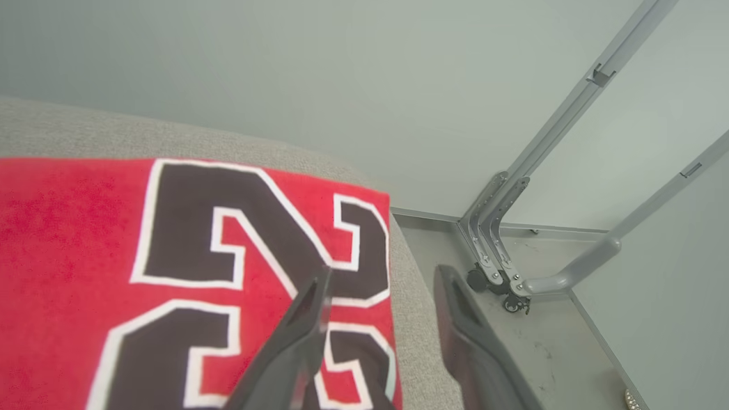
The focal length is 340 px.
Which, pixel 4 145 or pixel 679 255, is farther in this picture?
pixel 679 255

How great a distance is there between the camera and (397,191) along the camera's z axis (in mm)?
796

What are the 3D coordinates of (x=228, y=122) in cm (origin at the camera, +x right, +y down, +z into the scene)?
(-22.8, -13.7, 59.5)

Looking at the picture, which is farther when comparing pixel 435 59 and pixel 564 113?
pixel 564 113

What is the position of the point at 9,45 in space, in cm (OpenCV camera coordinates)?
(-45.6, -20.5, 45.3)

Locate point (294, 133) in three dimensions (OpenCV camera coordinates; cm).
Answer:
(-12.7, -12.8, 63.9)

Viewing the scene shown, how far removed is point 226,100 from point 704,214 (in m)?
0.830

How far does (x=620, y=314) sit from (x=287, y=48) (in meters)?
0.785

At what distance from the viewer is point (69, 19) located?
0.453m

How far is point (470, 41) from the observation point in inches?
23.51

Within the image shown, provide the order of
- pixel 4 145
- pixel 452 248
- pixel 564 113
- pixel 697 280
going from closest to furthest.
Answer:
pixel 4 145 < pixel 697 280 < pixel 564 113 < pixel 452 248

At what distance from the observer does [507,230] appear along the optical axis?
1007 mm

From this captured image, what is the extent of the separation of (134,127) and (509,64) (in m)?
0.603

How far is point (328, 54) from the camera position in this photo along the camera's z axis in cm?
56.2

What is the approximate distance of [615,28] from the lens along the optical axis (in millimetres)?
634

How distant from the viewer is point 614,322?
0.653 m

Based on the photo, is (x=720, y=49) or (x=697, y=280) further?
(x=720, y=49)

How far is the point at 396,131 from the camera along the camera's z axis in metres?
0.685

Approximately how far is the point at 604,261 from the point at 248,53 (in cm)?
79.8

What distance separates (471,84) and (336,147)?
27.5cm

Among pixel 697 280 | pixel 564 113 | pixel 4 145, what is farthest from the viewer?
pixel 564 113

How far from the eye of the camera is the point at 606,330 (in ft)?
2.183

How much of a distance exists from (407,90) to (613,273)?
0.568 metres
